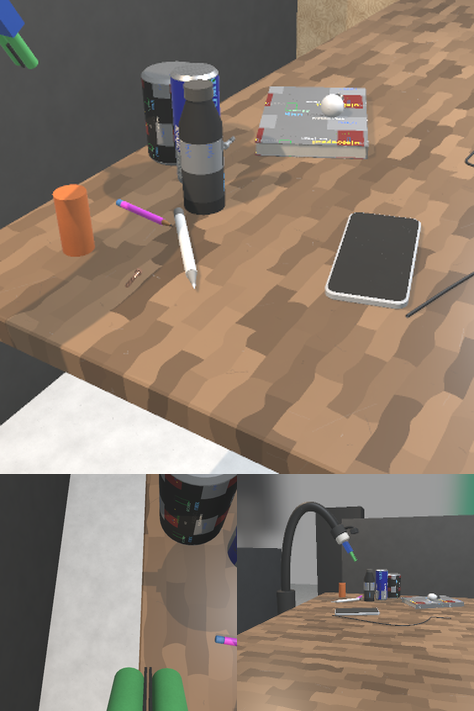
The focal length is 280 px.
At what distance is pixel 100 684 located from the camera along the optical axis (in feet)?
2.91

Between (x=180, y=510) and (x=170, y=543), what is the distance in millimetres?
67

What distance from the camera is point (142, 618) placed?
30.0cm

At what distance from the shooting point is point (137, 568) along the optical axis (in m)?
0.99

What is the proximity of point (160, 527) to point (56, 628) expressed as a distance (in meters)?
0.71

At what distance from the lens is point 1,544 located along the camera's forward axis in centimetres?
68.3

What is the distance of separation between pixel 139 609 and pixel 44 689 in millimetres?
386

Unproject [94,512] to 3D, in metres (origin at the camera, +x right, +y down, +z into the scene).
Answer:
(-0.088, -0.299, 1.079)

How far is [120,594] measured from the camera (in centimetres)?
96.6

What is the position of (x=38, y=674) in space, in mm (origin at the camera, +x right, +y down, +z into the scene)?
(-240, 246, 885)

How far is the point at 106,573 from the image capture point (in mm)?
997

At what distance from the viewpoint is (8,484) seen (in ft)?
2.33

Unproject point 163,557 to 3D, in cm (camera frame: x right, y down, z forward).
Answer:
(5.1, -4.0, 31.7)

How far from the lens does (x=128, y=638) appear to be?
3.009 feet

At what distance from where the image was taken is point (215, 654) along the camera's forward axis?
0.911ft
